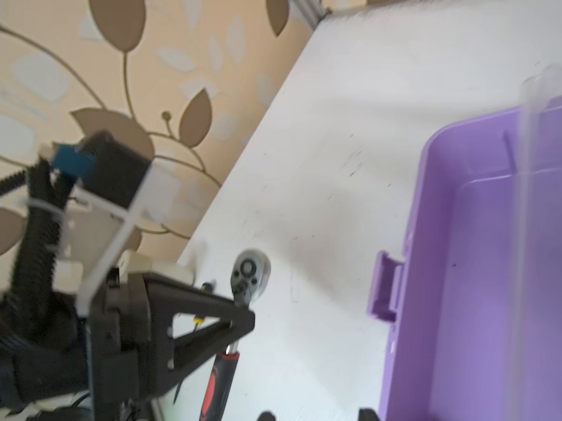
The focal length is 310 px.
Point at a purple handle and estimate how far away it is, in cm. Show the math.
Position in the image: (386, 272)
Edges: (381, 319), (389, 257)
Size in the image = sqrt((389 - 381)^2 + (319 - 257)^2) = 63 px
Physical size: about 4.4 cm
Depth = focal length * physical size / size in the image = 310 * 4.4 / 63 = 21.7 cm
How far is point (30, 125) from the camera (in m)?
0.498
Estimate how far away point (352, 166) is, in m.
0.418
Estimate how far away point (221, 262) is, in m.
0.531
